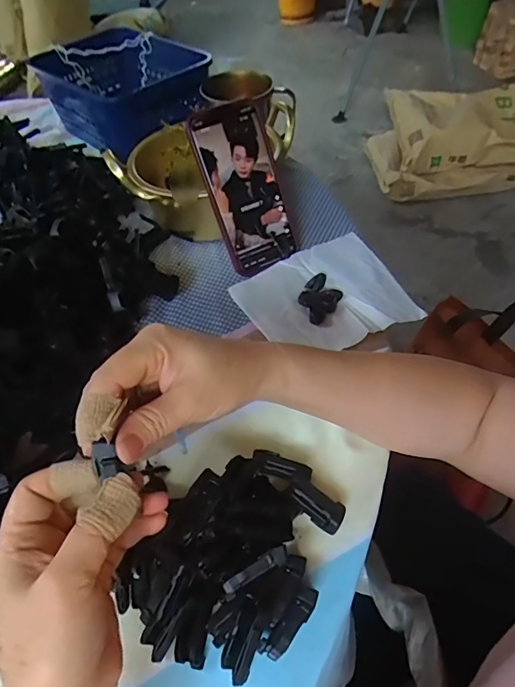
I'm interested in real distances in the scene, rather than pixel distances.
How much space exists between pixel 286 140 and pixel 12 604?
0.52 meters

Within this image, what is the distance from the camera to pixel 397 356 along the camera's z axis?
0.34m

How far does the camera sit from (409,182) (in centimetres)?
185.0

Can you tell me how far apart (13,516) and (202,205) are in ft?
1.19

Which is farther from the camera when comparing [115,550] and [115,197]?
[115,197]

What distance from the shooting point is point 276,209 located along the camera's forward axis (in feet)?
1.61

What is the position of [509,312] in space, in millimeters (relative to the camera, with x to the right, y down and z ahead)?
(374, -45, 664)

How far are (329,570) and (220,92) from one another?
2.084 feet

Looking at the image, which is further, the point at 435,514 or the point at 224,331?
the point at 435,514

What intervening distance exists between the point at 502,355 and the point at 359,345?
0.42m

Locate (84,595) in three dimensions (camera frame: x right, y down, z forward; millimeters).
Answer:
(-74, 108, 190)

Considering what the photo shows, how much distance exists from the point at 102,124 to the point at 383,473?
0.61 metres

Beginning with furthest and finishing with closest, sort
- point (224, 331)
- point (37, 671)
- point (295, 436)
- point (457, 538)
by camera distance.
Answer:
point (457, 538) → point (224, 331) → point (295, 436) → point (37, 671)

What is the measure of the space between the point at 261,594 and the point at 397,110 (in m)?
2.41

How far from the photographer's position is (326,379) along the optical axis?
0.30 meters

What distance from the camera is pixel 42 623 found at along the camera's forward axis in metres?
0.18

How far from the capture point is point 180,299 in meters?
0.49

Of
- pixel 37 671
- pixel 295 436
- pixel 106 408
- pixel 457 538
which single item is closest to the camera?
pixel 37 671

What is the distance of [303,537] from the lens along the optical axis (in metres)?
0.31

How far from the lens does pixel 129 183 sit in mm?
500

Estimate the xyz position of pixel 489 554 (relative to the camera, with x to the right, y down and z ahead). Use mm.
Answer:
(288, 262, 539)

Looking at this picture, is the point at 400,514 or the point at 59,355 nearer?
the point at 59,355

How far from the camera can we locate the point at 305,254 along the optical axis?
505mm
